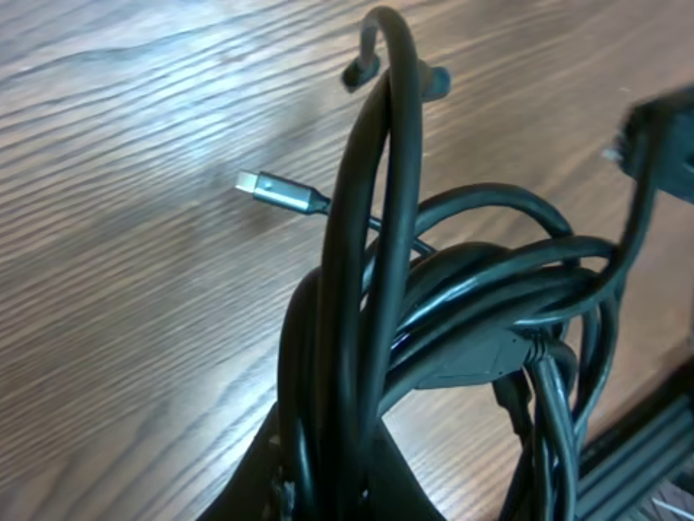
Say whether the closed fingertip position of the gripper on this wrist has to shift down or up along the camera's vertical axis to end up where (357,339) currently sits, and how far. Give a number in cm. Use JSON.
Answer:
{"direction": "up", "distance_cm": 2.1}

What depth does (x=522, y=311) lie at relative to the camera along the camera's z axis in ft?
0.374

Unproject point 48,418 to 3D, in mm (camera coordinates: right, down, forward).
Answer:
(-140, 74, 214)

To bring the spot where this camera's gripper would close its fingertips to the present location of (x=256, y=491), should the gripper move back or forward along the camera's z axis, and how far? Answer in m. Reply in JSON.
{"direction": "back", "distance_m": 0.035}

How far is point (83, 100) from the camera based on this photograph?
0.200m

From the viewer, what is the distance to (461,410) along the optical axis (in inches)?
11.94

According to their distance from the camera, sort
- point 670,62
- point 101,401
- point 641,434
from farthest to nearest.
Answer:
point 641,434 > point 670,62 > point 101,401

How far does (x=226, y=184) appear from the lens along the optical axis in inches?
8.97

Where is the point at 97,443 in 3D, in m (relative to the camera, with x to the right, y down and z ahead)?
(-0.121, 0.089, 0.224)

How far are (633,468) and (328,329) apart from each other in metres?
0.372

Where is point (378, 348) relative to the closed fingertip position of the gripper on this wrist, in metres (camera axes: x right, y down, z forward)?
(0.008, -0.020, -0.018)

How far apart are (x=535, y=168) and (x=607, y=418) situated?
0.202 metres

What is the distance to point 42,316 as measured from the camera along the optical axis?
207 millimetres

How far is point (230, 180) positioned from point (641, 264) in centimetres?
29.8

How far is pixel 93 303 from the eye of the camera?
0.214m

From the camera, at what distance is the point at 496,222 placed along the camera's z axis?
29.1 cm

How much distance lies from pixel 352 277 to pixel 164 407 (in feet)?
0.639

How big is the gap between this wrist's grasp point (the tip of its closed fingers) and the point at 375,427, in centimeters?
1.9

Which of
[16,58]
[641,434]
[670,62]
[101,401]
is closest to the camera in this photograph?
[16,58]

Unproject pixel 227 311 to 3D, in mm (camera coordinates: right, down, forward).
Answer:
(-61, 26, 238)

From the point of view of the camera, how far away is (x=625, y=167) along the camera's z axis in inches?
5.46

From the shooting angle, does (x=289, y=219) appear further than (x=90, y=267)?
Yes

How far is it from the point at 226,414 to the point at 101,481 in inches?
2.62

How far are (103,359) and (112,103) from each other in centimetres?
11.8

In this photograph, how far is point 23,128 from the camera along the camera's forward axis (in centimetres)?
19.4

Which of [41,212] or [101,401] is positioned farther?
[101,401]

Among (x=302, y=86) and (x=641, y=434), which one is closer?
(x=302, y=86)
